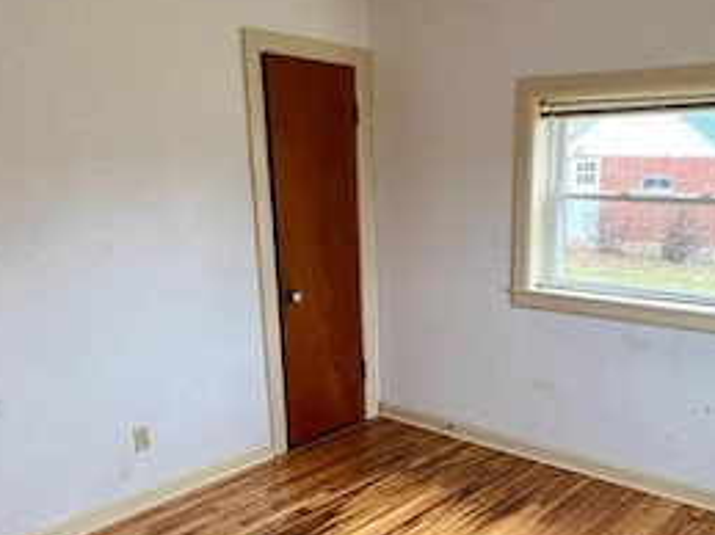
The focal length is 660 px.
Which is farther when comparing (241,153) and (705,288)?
(241,153)

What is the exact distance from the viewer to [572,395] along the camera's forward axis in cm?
307

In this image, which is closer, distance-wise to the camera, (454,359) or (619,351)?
(619,351)

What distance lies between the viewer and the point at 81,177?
110 inches

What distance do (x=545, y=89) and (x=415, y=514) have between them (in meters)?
1.99

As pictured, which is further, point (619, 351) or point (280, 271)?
point (280, 271)

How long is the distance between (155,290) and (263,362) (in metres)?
0.67

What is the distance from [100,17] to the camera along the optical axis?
2.78 m

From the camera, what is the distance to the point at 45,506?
280 cm

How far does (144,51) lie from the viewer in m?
2.90

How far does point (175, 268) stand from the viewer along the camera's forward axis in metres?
3.10

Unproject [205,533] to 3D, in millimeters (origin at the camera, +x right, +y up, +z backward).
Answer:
(-592, -1116, -2800)

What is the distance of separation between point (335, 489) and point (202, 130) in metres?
1.74

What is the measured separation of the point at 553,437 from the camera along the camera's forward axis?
3.17m

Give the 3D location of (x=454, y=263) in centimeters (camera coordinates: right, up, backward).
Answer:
(55, 1, -347)

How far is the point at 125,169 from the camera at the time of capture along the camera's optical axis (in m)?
2.91

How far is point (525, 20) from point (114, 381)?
241cm

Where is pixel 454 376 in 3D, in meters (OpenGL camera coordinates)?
(0.57, -0.62, -3.58)

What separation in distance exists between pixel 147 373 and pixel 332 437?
1124 mm

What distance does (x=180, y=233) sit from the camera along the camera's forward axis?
3.10 meters

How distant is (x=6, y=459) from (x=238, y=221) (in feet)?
4.38
